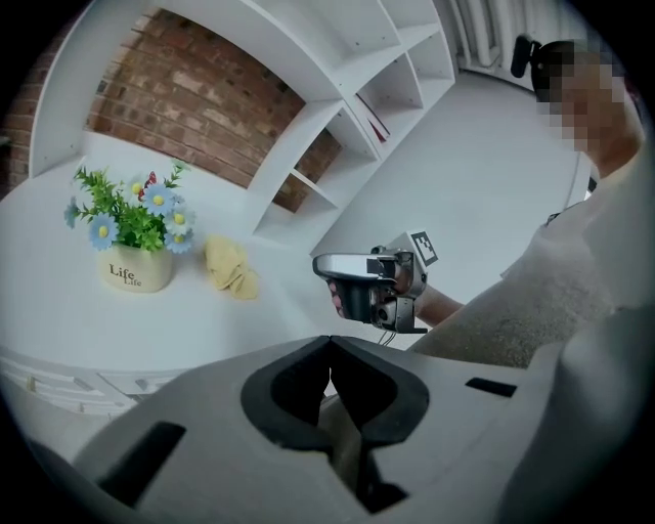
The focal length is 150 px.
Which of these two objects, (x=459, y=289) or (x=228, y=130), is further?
(x=459, y=289)

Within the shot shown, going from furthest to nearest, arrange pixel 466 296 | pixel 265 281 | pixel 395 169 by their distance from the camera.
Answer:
pixel 395 169 > pixel 466 296 > pixel 265 281

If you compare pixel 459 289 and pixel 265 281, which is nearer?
pixel 265 281

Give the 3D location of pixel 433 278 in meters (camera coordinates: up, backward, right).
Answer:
(-0.086, -0.636, 0.487)

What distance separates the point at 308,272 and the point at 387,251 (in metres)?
0.383

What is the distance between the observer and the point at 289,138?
439 mm

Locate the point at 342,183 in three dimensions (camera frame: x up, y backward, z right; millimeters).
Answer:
(328, -619, 59)

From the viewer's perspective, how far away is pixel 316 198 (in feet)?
2.282

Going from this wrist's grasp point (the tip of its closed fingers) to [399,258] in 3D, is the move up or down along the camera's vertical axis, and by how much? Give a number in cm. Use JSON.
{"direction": "up", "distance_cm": 5.6}

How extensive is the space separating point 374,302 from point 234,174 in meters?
0.724

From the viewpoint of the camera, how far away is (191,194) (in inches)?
16.38

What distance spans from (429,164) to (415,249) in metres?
0.823

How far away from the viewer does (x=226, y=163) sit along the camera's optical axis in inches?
19.86

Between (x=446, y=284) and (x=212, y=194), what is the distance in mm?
1058

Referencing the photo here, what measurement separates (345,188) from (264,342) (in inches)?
23.70

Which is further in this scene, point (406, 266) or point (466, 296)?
point (466, 296)

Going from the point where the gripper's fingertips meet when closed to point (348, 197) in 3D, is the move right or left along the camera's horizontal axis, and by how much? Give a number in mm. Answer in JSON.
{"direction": "right", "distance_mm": 72}

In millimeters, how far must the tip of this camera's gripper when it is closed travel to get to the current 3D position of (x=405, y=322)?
121

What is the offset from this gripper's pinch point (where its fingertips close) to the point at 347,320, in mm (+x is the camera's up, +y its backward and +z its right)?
(-143, -370, 53)

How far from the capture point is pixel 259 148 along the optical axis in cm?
53.9

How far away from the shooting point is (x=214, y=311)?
0.221 meters

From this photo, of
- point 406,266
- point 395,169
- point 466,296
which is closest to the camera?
point 406,266

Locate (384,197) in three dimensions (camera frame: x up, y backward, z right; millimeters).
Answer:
(360, -812, 315)

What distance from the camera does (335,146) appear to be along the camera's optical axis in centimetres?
70.0

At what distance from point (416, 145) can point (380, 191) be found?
0.371 m

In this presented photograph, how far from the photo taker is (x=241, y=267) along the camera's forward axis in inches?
10.71

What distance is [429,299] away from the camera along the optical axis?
220 millimetres
